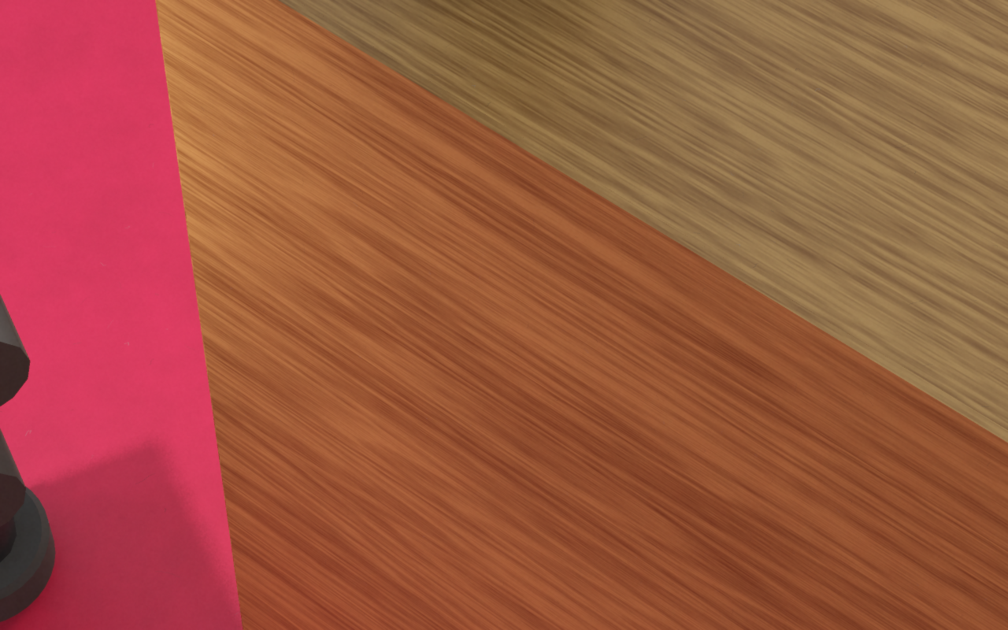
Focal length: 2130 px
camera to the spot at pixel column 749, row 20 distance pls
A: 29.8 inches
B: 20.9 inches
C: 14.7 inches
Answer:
A
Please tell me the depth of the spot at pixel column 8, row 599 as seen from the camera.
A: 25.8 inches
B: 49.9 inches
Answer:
B
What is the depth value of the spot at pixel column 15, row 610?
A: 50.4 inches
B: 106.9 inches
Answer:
A
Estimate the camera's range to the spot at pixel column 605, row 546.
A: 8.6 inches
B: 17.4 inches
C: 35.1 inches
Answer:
C
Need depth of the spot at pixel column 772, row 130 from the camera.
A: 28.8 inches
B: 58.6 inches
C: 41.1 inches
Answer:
A
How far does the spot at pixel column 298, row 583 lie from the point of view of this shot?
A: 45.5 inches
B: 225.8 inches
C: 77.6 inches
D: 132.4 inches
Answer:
A
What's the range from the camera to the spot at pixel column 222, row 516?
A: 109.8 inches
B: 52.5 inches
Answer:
B
